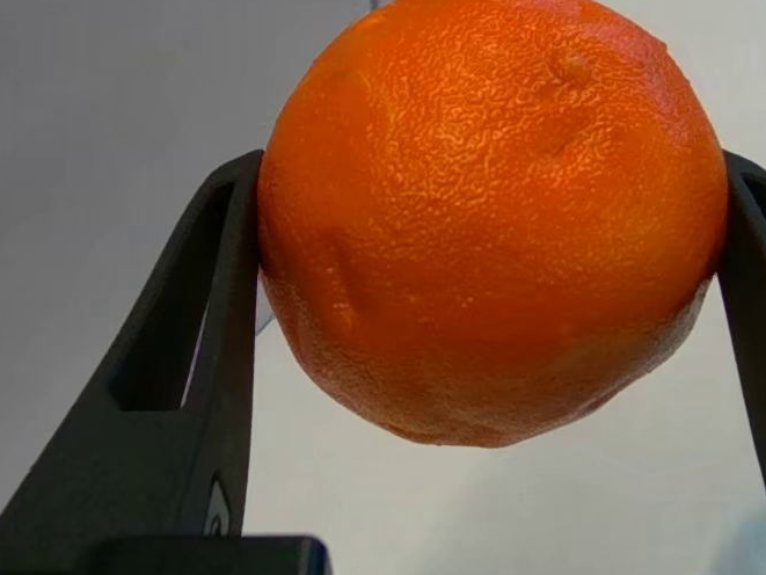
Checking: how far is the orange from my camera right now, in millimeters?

88

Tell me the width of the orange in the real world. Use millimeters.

67

